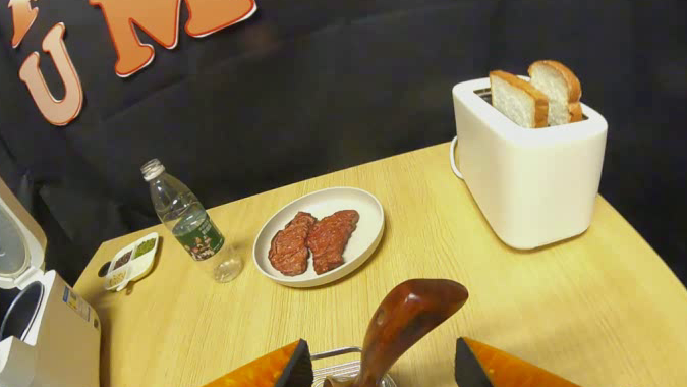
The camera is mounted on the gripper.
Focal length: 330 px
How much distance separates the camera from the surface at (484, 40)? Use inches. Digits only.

22.4

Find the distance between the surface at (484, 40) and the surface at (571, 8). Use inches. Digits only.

9.5

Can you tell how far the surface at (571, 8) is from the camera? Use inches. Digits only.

18.8

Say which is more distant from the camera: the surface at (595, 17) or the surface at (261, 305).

surface at (595, 17)

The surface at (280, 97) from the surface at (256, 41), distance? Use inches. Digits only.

5.8

